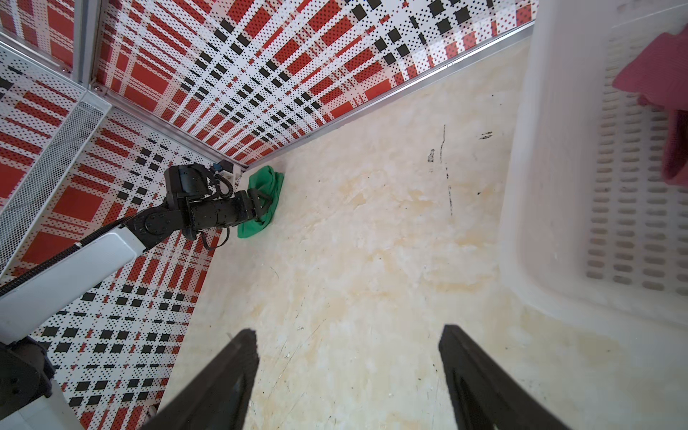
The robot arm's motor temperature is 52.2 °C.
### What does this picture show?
A robot arm holds a green cloth over a pale tabletop, with a white plastic basket on the other side.

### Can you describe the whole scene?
A pale, mottled work surface has a white plastic basket on the right with a dark red cloth inside. On the left, a white and black robot arm reaches towards a green cloth near the corner. Behind them are perforated panels with a red, black and white checked pattern showing, and two dark gripper fingers poke in at the bottom.

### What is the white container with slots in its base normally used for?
It is normally used for holding or carrying things such as laundry.

### How much distance separates the camera from the white perforated plastic basket at 539,186, in meters? No need to be exact. Digits only.
0.19

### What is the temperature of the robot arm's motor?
52.2 °C

### Find out if pixel 208,61 is farther than 1 meter from the camera
No.

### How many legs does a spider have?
Eight legs

